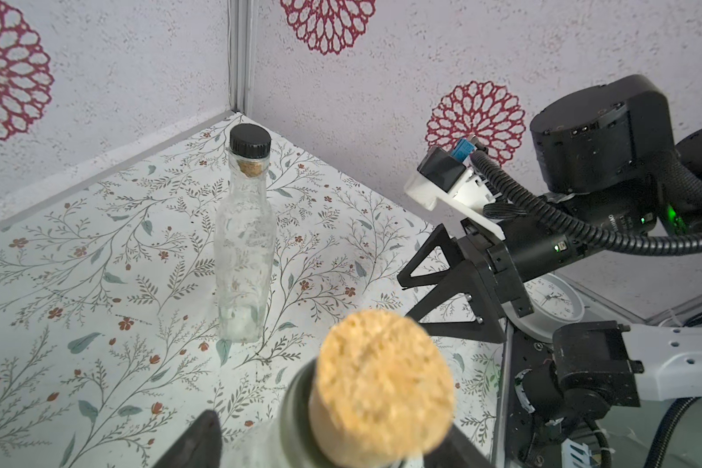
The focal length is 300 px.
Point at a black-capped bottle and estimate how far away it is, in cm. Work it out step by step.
Location: (244, 241)
Endpoints: (215, 231), (275, 234)
Span in pixels = √((275 − 215)² + (234 − 231)²) = 60 px
Actual span ≈ 5.0 cm
Distance = focal length × actual span ÷ span in pixels = 300 × 5.0 ÷ 60 = 25.0 cm
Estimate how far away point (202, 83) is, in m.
0.644
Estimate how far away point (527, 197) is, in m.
0.213
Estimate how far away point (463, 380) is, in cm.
42.7
